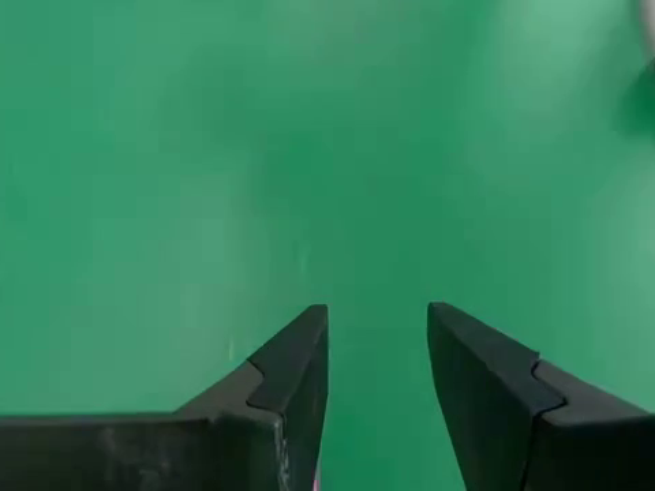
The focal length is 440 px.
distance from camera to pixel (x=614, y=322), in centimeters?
23 centimeters
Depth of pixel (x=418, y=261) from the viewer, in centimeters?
22 centimeters
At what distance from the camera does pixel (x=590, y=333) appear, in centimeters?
22 centimeters
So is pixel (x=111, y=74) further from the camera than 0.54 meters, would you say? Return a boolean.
false
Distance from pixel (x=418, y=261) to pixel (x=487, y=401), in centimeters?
15 centimeters
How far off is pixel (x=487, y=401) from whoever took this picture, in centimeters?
7 centimeters
